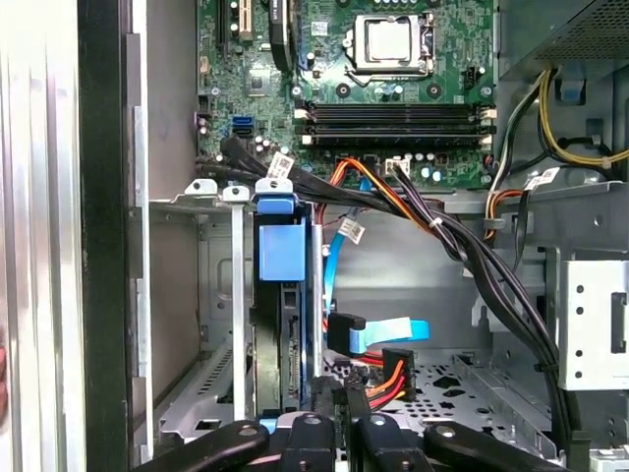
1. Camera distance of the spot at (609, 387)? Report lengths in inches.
7.1 inches, roughly.
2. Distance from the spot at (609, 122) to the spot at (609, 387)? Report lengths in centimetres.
25.4 centimetres or so.
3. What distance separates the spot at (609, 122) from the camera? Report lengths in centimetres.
About 32.9 centimetres from the camera.
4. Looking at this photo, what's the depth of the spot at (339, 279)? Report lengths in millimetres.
I'd say 342 millimetres.
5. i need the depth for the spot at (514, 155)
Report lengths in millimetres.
Roughly 329 millimetres from the viewpoint.
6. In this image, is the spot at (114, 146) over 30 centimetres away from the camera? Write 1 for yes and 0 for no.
0
